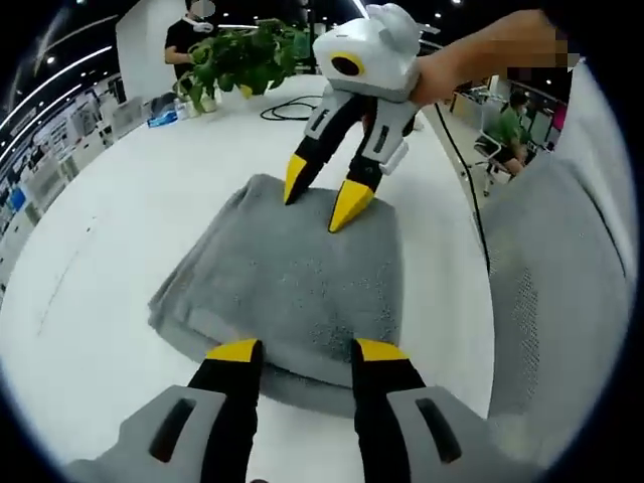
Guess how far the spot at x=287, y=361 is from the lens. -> I'd say 11.3 cm.
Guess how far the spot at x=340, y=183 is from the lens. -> I'd say 27.8 cm.
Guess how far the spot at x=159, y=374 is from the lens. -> I'd say 11.6 cm.
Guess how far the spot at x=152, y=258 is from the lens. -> I'd say 18.9 cm.
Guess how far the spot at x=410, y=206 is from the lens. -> I'd say 25.5 cm.
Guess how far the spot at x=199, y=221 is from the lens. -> I'd say 22.5 cm.
